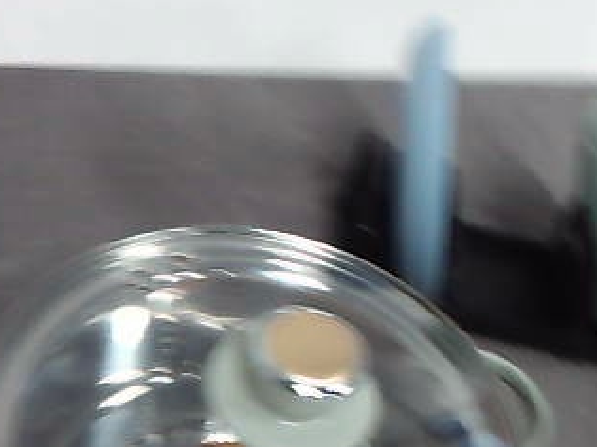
Prompt: Is the camera more than 1000 millimetres away from pixel (461, 233)?
Response: no

Prompt: Is the camera more than 200 millimetres away from pixel (283, 285)?
Response: yes

Prompt: Is the camera more than 300 millimetres away from pixel (247, 211)?
Response: yes

Prompt: Is the camera more than 500 millimetres away from pixel (44, 228)?
Response: yes

